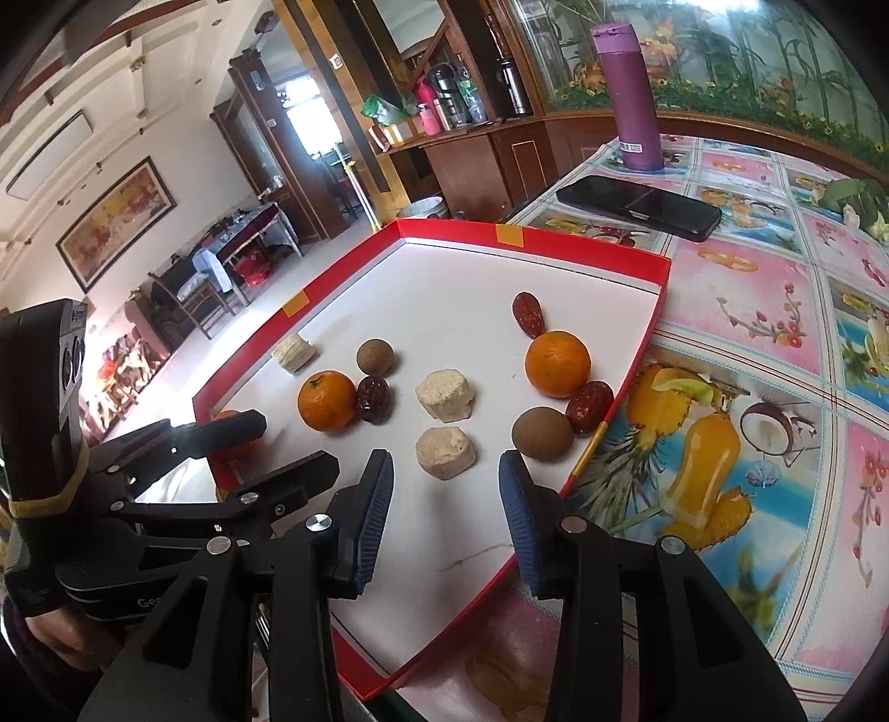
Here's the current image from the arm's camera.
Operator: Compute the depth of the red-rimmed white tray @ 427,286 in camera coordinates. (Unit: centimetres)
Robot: approximately 26.5 cm
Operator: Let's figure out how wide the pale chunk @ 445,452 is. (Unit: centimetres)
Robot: approximately 2.5 cm
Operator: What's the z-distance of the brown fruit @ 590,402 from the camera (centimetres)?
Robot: approximately 13.6 cm
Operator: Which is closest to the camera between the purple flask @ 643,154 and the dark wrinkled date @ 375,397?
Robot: the dark wrinkled date
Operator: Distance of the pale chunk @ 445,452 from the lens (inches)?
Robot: approximately 5.8 in
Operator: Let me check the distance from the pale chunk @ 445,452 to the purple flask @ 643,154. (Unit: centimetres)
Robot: approximately 46.0 cm
